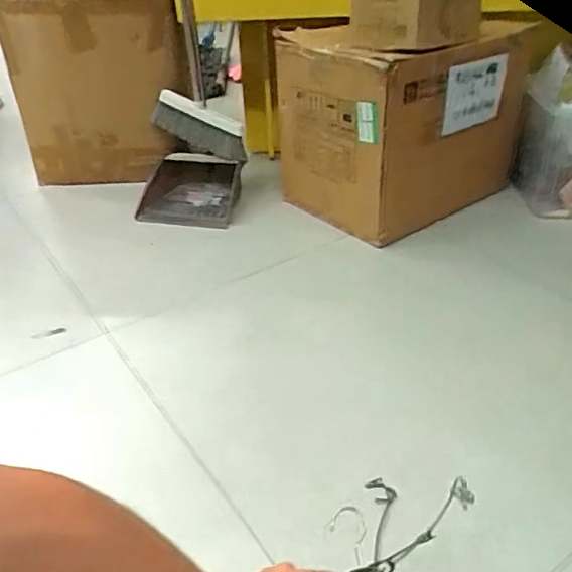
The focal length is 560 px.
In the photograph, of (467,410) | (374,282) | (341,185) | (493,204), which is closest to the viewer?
(467,410)

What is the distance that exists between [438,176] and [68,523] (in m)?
1.250

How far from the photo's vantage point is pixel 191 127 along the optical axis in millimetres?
1481

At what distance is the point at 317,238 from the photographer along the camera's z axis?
4.487 feet

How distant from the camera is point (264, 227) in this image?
4.634 ft

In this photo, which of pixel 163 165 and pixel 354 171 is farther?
pixel 163 165

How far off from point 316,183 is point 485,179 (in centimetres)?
45.5

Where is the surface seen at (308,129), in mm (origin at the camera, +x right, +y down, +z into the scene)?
(55, -380, 1364)

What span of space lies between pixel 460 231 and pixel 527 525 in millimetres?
773

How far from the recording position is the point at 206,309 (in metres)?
1.113

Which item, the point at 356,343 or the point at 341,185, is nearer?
the point at 356,343

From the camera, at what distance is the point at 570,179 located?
1404 millimetres

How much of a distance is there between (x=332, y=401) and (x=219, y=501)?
239 millimetres

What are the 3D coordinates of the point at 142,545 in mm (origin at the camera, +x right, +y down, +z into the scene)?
(-91, 165, 358)

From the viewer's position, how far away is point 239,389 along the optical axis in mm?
914

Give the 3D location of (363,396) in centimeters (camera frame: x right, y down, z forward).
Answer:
(12.4, 17.8, 90.7)

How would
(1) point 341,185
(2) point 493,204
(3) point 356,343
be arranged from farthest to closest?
(2) point 493,204 > (1) point 341,185 > (3) point 356,343

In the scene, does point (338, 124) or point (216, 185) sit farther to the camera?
point (216, 185)

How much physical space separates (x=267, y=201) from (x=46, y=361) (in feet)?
2.390

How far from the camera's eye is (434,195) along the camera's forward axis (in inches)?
56.28

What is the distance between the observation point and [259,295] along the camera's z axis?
3.825 feet

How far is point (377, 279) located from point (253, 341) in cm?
33.6

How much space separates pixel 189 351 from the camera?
995 millimetres
